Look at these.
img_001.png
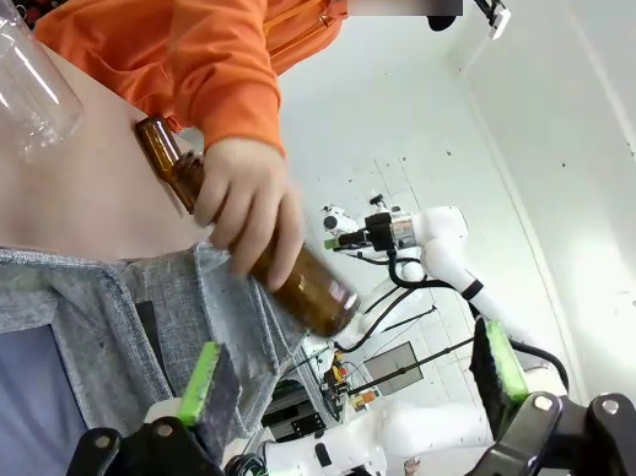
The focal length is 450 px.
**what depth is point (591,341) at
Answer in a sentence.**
The distance between the lens and point (591,341) is 2.96 meters.

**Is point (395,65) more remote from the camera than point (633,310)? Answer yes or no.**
yes

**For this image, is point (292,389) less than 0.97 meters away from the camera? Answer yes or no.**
no

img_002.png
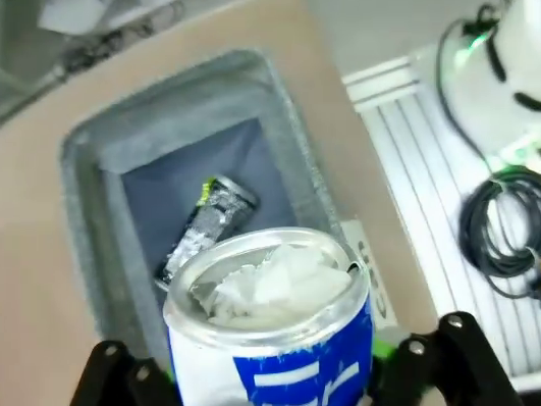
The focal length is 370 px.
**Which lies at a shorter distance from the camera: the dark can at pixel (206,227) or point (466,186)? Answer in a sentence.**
Of the dark can at pixel (206,227) and point (466,186), the one in front from the camera's view is the dark can at pixel (206,227).

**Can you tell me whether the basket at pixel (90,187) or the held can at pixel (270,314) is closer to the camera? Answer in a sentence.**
In this photo, of the basket at pixel (90,187) and the held can at pixel (270,314), the one closer to the camera is the held can.

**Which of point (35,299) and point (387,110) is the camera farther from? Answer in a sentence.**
For point (35,299) versus point (387,110), the deeper object is point (387,110).

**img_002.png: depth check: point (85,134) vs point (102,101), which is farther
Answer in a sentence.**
Of point (85,134) and point (102,101), the more distant from the viewpoint is point (102,101).

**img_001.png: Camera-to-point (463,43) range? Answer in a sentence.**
Point (463,43) appears at a camera distance of 3.20 meters.

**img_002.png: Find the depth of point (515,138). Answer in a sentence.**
From the lens, point (515,138) is about 0.39 meters away.

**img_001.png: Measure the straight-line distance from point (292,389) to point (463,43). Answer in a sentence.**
The distance of point (292,389) from point (463,43) is about 2.86 meters.

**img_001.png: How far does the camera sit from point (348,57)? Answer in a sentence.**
The camera is separated from point (348,57) by 3.27 meters.

